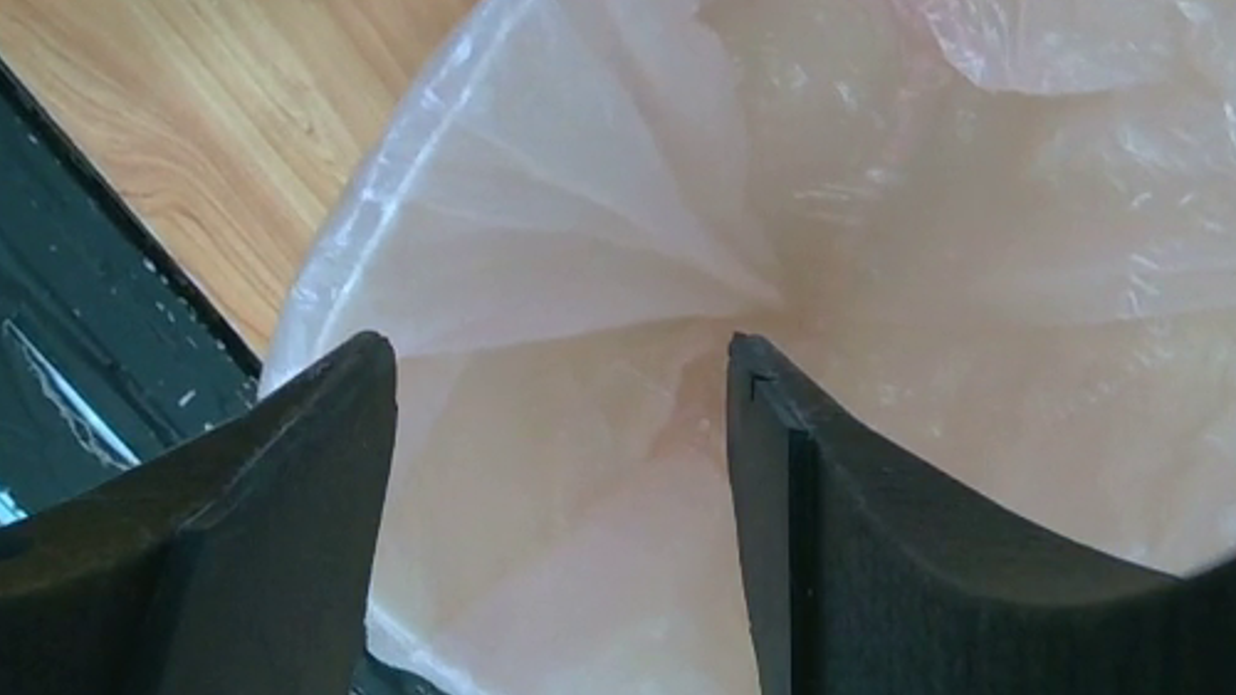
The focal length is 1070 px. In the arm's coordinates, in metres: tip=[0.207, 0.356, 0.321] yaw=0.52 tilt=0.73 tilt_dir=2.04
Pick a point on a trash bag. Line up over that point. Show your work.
Trash bag: pixel (992, 72)
Going straight down, the gripper lands at: (555, 257)
Error right in the picture ≈ 0.117 m
Error up in the picture ≈ 0.039 m
Picture right, in the arm's axes = (cos(yaw), sin(yaw)) = (cos(0.52), sin(0.52)) = (0.868, 0.497)
Picture up, in the arm's axes = (-sin(yaw), cos(yaw)) = (-0.497, 0.868)
Move = error right × picture right + error up × picture up = 0.117 × (0.868, 0.497) + 0.039 × (-0.497, 0.868) = (0.082, 0.092) m
New position = tip + move = (0.207, 0.356) + (0.082, 0.092) = (0.289, 0.448) m
Distance to move = √(0.082² + 0.092²) = 0.123 m
Already lined up (within 0.02 m)? 0.123 ≥ 0.02, so no
